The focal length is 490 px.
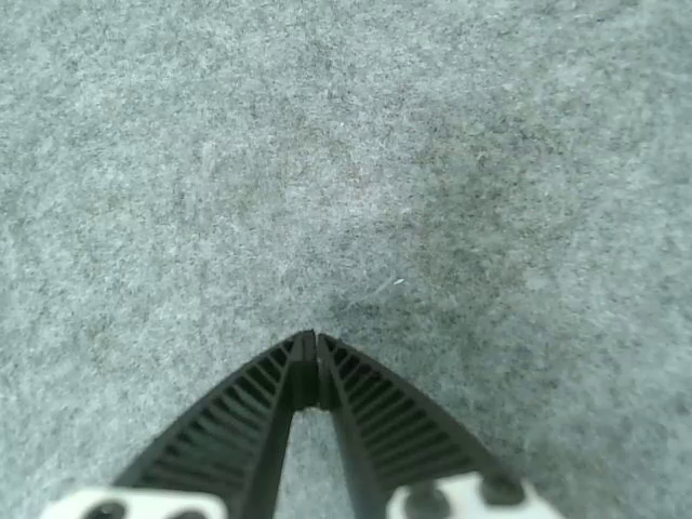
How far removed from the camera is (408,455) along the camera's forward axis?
85mm

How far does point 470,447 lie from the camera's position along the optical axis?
0.282 ft

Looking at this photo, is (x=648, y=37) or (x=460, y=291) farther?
(x=648, y=37)

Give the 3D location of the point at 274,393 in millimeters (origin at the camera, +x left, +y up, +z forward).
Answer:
(15, -29, 108)

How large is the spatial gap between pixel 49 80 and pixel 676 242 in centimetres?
24.7

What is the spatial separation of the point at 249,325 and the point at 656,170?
14.8 cm

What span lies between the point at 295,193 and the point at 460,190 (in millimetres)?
59

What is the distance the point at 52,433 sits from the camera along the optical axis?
16.1cm

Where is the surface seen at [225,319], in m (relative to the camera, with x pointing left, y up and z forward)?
(0.041, -0.020, 0.167)

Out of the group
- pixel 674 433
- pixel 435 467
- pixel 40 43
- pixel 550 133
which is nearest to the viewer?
pixel 435 467

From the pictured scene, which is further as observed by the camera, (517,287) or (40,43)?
(40,43)

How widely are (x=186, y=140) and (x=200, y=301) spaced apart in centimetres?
6.5

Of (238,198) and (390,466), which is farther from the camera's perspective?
(238,198)

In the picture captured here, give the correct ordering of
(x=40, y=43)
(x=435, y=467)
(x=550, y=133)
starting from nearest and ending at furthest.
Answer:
(x=435, y=467) → (x=550, y=133) → (x=40, y=43)

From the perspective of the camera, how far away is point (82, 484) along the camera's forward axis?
15.5cm

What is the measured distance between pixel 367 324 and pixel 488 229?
5.2 cm

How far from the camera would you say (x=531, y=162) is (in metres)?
0.172

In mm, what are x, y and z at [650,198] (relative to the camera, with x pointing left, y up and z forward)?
(-102, 21, 163)

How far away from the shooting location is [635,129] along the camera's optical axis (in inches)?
6.75

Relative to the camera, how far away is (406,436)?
91 mm

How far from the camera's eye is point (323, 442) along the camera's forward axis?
151 millimetres

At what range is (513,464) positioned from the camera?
0.472 ft
